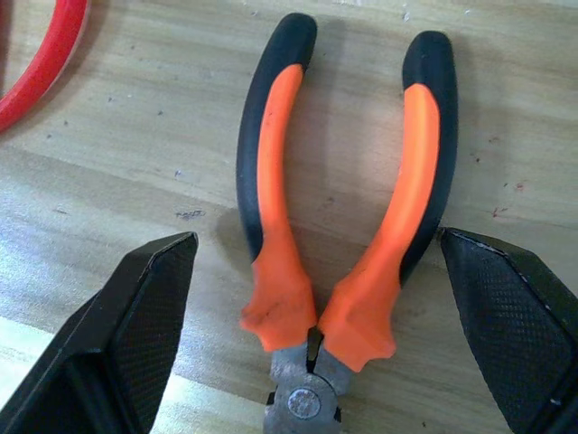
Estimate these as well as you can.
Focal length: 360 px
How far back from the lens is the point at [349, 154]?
The estimated depth of the point at [349, 154] from the camera is 10.9 centimeters.
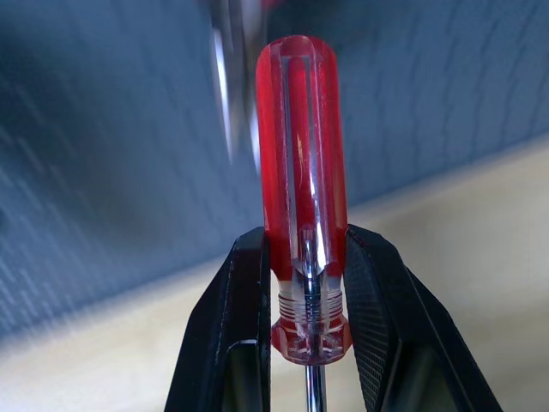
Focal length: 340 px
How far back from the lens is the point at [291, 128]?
The estimated depth of the point at [291, 128] from the camera is 9.0 centimeters.
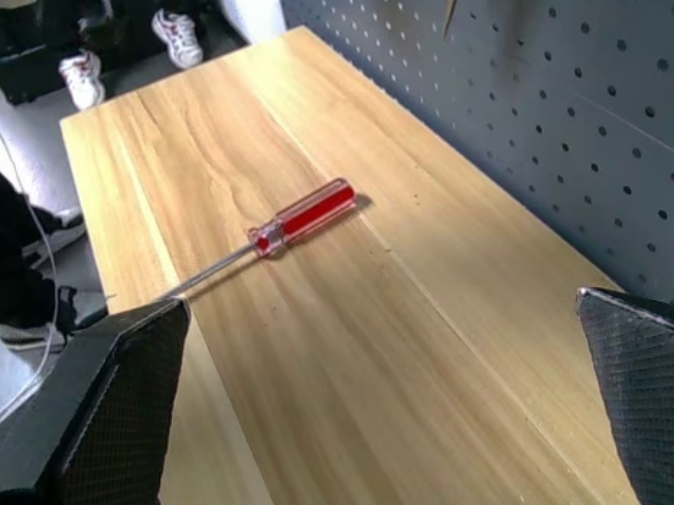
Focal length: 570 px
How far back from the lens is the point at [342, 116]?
The estimated depth of the point at [342, 116] from the camera is 53.8 centimeters.
